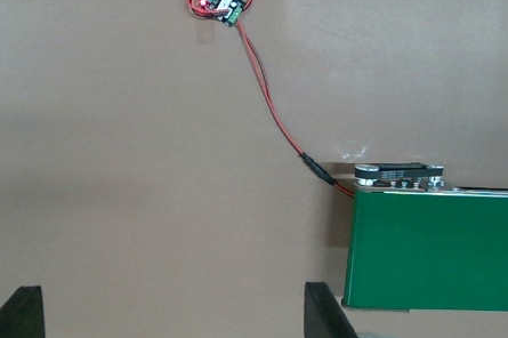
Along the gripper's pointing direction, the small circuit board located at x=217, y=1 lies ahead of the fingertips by 392 millimetres.
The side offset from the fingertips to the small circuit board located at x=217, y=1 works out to 25 millimetres right.
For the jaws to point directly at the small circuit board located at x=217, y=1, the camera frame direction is up.
